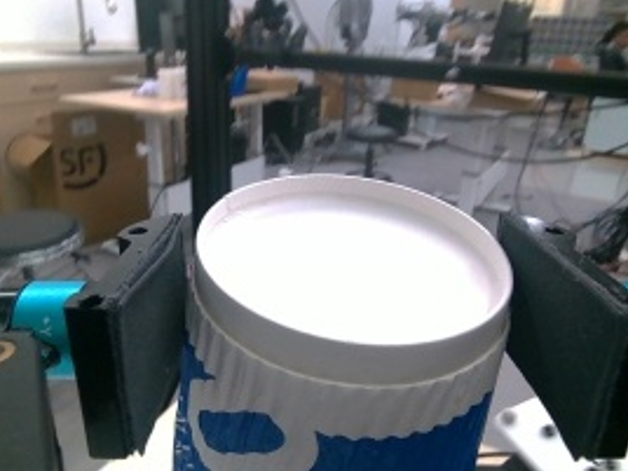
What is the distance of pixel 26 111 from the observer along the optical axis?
2.45 meters

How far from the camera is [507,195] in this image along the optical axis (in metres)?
3.40

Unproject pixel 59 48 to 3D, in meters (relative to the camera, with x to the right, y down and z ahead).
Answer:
(-1.507, -1.110, 2.966)

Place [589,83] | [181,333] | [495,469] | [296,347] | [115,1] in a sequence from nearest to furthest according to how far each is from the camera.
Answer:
1. [296,347]
2. [181,333]
3. [495,469]
4. [589,83]
5. [115,1]

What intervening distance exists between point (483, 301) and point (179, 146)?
227.6 cm

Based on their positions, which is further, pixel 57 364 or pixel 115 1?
pixel 115 1

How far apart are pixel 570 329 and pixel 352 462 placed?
0.132 ft

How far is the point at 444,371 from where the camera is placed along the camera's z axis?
76mm

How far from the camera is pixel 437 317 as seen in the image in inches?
3.25

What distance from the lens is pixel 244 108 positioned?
2.67 meters

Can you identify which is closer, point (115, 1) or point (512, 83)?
point (512, 83)

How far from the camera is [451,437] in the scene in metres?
0.08

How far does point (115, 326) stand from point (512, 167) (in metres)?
3.81

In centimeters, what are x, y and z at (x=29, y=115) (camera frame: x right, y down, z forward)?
(-140.7, -59.0, 246.1)

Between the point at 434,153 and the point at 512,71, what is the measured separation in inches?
141.71

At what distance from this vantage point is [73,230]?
1.36 meters

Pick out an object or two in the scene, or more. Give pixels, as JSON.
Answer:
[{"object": "top cup", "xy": [350, 282]}]

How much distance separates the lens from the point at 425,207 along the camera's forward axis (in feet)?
0.38
